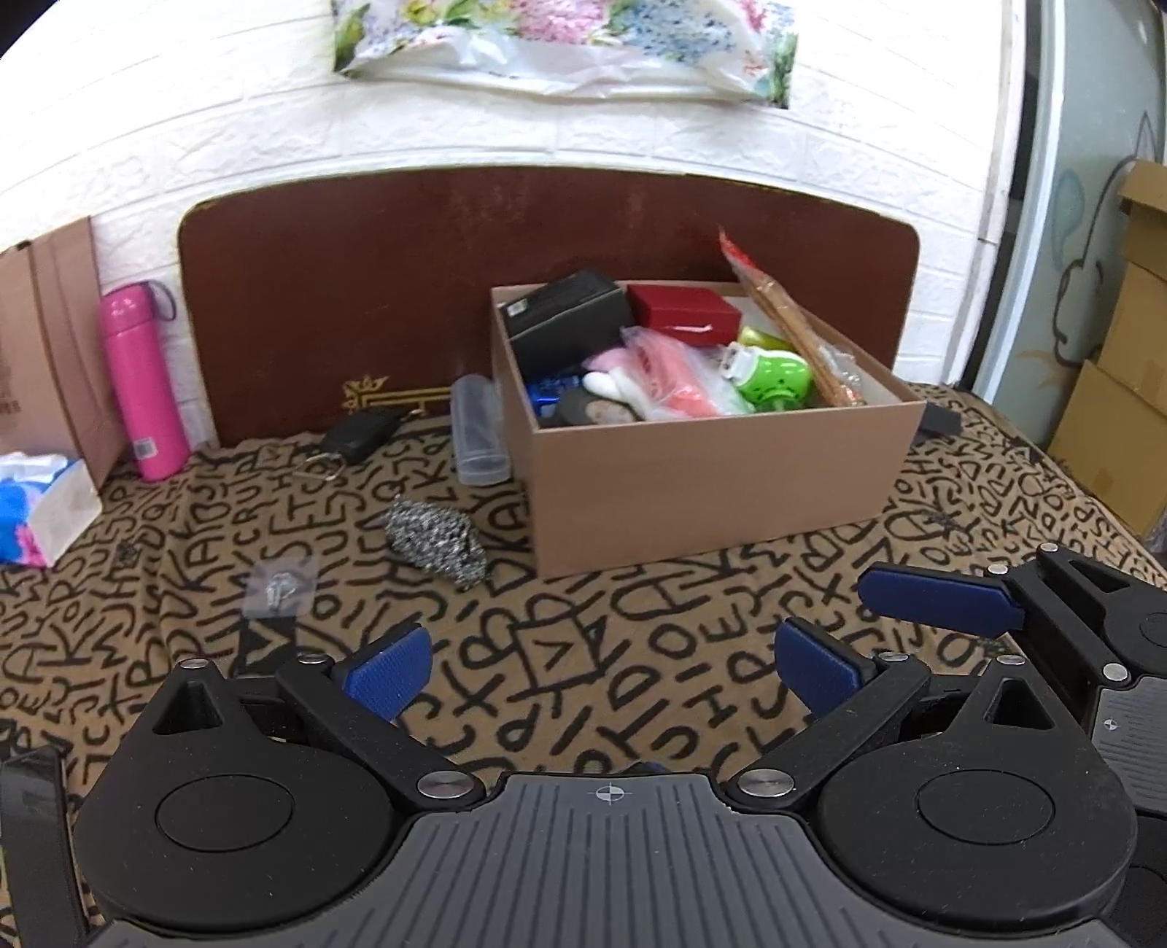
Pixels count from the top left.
Prompt: After rotating this photo by 360 degrees, is the steel-wool scrubber to the right or left of the pink bottle near [143, 380]?
Response: right

Prompt: Is the pixel column number of the pink bottle near [143, 380] lower than that of the image's centre column?
Response: yes

Prompt: Would the brown board near [365, 292] be on the left or right hand side of a person looking over the camera's shoulder?
Response: left

